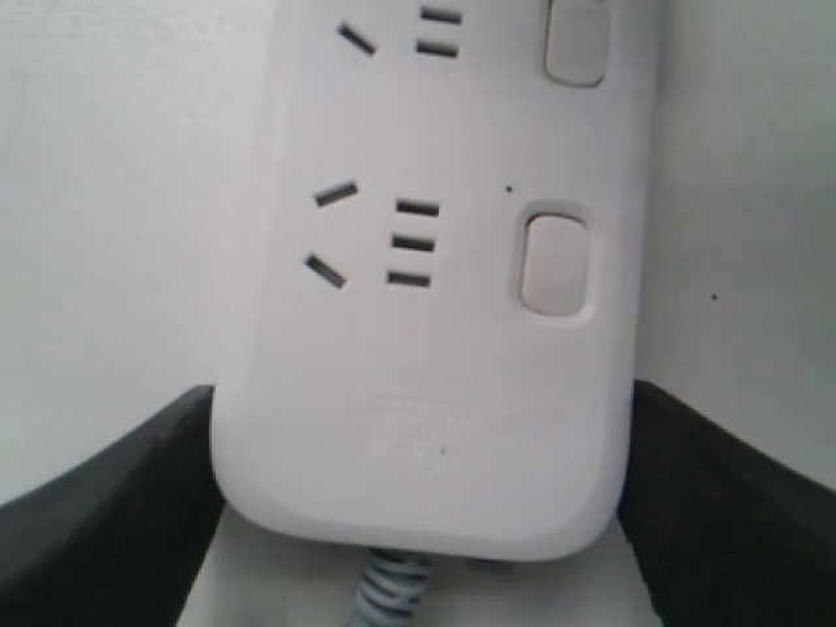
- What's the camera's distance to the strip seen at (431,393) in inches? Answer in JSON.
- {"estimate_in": 4}
